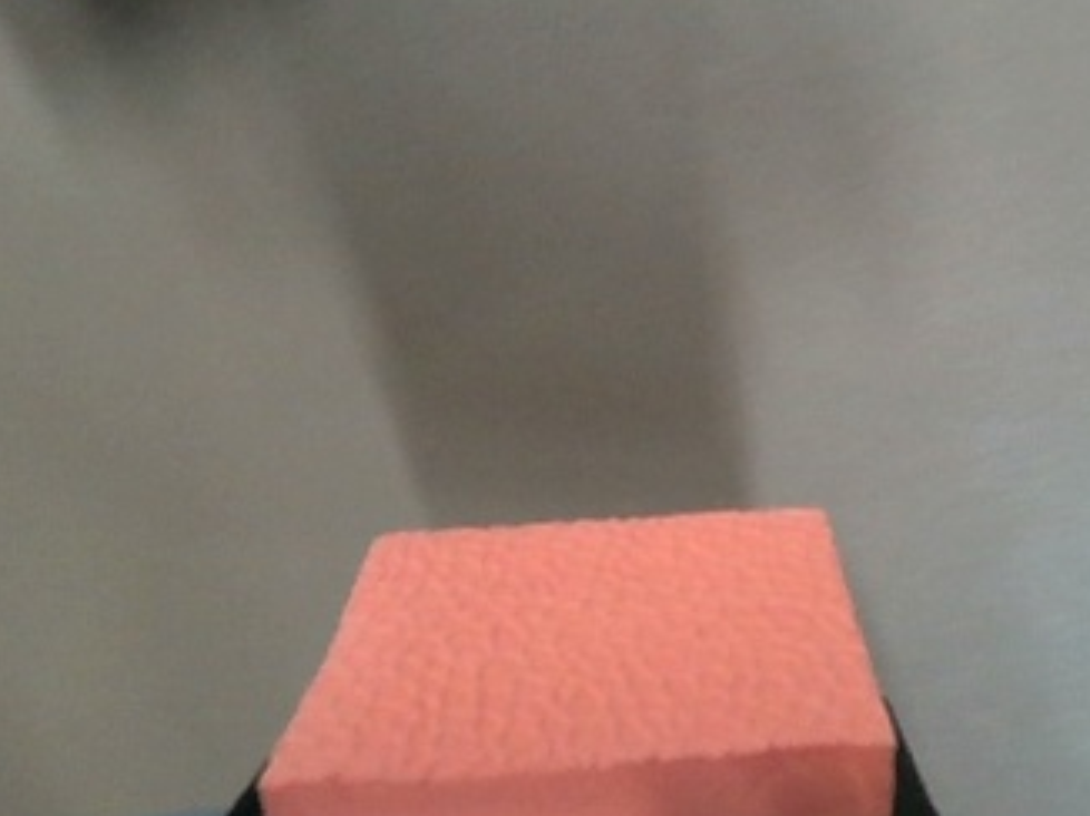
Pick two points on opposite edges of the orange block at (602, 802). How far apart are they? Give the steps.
Real size ≈ 5.7 cm
Opposite edges: (265, 802), (887, 802)
Apparent size = 887 - 265 = 622 px
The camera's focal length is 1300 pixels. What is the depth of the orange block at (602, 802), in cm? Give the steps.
Depth = focal length · real size / apparent size = 1300 · 5.7 / 622 = 11.9 cm
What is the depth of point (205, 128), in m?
0.24
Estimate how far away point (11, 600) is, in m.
0.27
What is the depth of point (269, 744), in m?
0.27
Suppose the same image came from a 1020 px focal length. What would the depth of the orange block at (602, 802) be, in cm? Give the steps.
Depth = focal length · real size / apparent size = 1020 · 5.7 / 622 = 9.3 cm
